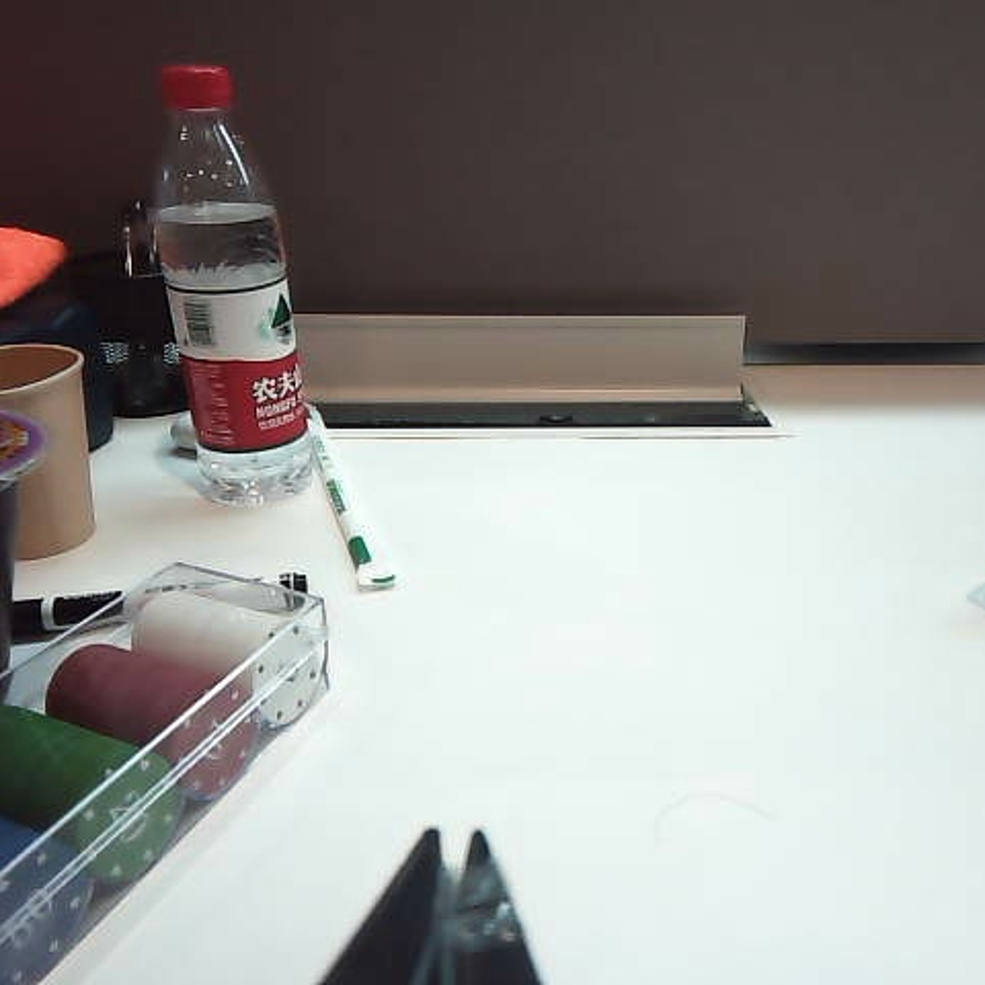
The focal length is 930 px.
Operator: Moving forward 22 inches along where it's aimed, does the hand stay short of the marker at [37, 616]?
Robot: No.
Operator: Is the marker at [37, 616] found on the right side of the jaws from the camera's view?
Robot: No.
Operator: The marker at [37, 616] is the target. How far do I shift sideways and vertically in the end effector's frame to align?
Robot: Left 8.3 inches, down 6.4 inches.
